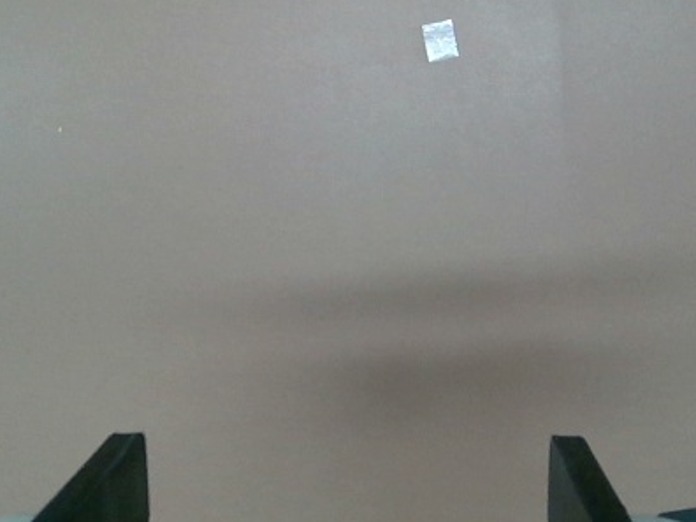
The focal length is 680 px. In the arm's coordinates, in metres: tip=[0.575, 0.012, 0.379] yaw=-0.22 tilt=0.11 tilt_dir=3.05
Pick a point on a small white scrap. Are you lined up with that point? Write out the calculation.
Small white scrap: pixel (440, 36)
Spot straight below the gripper: (431, 221)
Offset right in the picture ≈ 0.009 m
Offset up in the picture ≈ 0.148 m
Picture right, in the arm's axes = (cos(yaw), sin(yaw)) = (cos(-0.22), sin(-0.22)) = (0.976, -0.218)
Picture up, in the arm's axes = (-sin(yaw), cos(yaw)) = (0.218, 0.976)
Move = offset right × picture right + offset up × picture up = 0.009 × (0.976, -0.218) + 0.148 × (0.218, 0.976) = (0.041, 0.142) m
Goal = tip + move = (0.575, 0.012) + (0.041, 0.142) = (0.616, 0.154) m
Distance to move = √(0.041² + 0.142²) = 0.148 m
Lined up (within 0.02 m)? 0.148 ≥ 0.02, so no
